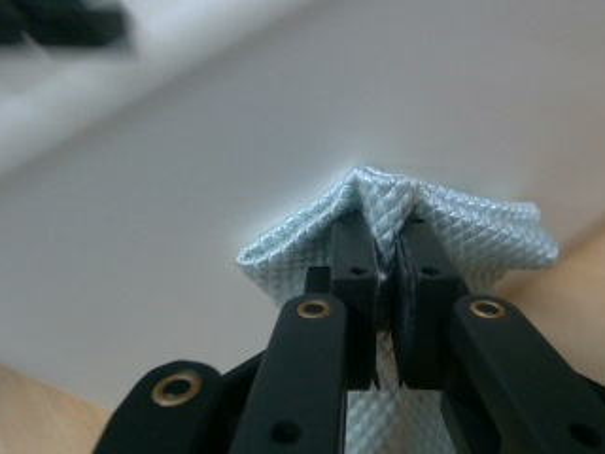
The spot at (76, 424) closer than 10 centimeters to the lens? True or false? False
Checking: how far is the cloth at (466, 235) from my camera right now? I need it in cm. About 10.2 centimeters
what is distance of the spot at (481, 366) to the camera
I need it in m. About 0.059 meters
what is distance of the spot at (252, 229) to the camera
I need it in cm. About 11.1 centimeters
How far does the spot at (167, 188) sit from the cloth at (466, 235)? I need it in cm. About 8.1 centimeters
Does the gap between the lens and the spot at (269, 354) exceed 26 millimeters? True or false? True
